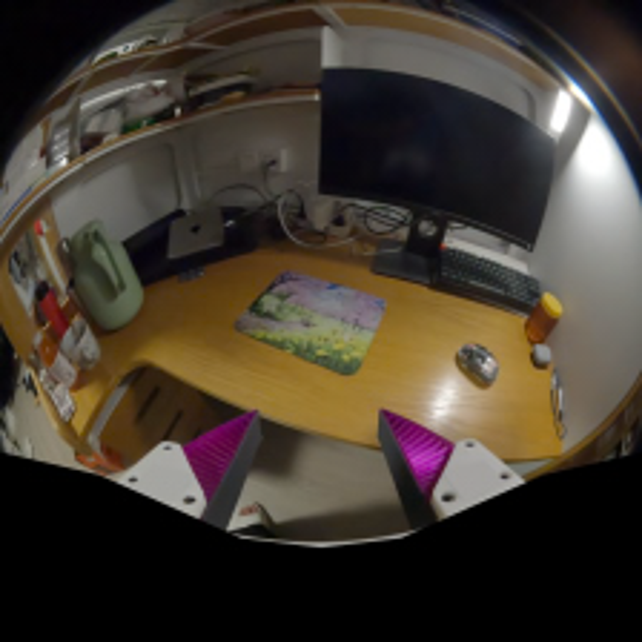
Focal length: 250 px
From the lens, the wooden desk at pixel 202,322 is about 19.7 in away.
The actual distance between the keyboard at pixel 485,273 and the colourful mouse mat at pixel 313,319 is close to 18.4 in.
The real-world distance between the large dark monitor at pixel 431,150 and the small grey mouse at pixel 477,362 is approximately 17.1 in.
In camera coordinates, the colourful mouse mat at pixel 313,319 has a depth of 20.1 in.
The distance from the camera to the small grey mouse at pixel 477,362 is 16.0 in.
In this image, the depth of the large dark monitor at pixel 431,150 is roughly 15.3 in.
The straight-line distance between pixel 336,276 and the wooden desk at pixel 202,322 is 13.3 in.
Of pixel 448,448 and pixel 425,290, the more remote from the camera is pixel 425,290.
